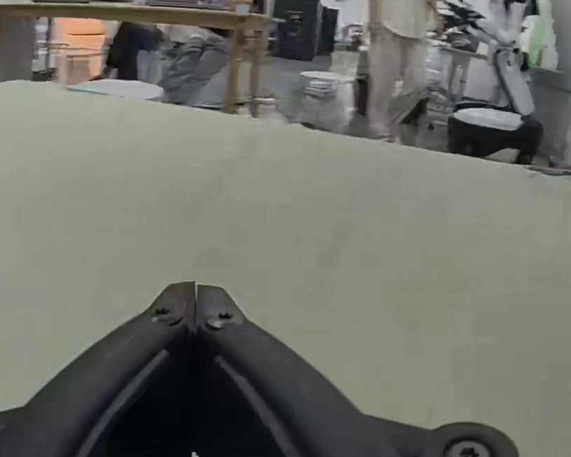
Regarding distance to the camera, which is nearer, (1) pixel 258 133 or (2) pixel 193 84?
(1) pixel 258 133

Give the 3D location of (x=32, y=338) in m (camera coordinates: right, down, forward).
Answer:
(-0.175, 0.092, 0.248)

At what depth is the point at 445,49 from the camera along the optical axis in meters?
3.256

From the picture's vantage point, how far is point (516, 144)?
245.9cm

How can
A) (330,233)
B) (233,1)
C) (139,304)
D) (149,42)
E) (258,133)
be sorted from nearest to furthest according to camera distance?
(139,304)
(330,233)
(258,133)
(233,1)
(149,42)

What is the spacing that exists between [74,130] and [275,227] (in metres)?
0.457

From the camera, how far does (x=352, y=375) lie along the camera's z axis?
0.290m

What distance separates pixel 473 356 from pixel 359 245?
189mm

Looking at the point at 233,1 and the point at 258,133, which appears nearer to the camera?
the point at 258,133

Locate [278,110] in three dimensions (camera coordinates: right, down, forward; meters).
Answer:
(-0.043, -0.982, 3.251)

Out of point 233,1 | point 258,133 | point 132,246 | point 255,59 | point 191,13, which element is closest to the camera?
point 132,246

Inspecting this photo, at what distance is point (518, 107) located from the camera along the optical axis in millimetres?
2505

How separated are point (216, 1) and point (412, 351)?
1896mm

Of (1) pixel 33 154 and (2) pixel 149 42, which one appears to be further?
(2) pixel 149 42

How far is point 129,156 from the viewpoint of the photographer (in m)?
0.594

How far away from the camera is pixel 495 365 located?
12.08 inches

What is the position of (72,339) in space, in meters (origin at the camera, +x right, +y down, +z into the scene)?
(-0.148, 0.090, 0.260)

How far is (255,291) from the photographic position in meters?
0.362

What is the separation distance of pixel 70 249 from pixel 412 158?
0.677 meters

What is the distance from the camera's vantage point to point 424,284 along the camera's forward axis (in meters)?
0.410

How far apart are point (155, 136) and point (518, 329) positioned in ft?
2.131

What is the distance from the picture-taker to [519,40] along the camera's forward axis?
223.7 centimetres

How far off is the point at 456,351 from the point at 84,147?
1.966 ft
